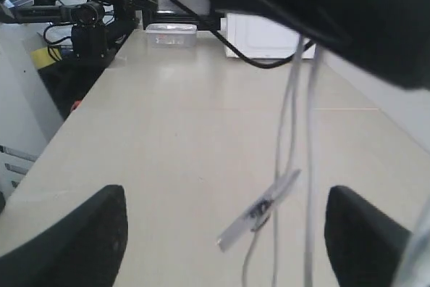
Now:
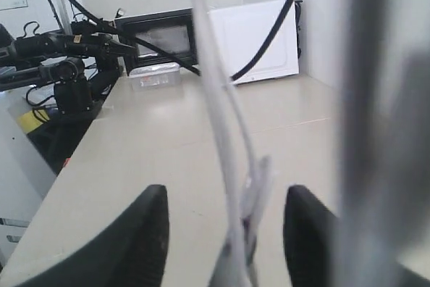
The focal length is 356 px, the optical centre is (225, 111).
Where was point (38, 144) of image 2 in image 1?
[47, 81]
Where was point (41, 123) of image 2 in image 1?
[54, 61]
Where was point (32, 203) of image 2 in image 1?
[34, 137]
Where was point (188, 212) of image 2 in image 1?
[190, 174]
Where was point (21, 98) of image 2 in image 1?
[36, 33]
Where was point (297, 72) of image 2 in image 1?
[312, 56]
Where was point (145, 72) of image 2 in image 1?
[162, 29]
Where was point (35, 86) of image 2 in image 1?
[52, 24]
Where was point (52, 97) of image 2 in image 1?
[68, 38]
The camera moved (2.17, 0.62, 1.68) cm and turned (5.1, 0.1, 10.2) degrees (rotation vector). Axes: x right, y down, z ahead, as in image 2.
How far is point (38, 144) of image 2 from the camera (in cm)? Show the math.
In image 1: (47, 81)
Lens distortion: small
Corrected for the turn = (47, 81) rotated by (-5.1, -0.1, -10.2) degrees = (46, 145)
Disparity in x = 46 - 38 = 8 px, too small to triangulate
Depth ≈ 124.6 cm
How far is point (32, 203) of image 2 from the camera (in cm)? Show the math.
In image 1: (34, 137)
Lens distortion: small
Corrected for the turn = (34, 137) rotated by (-5.1, -0.1, -10.2) degrees = (41, 203)
Disparity in x = 41 - 32 = 9 px, too small to triangulate
Depth ≈ 125.4 cm
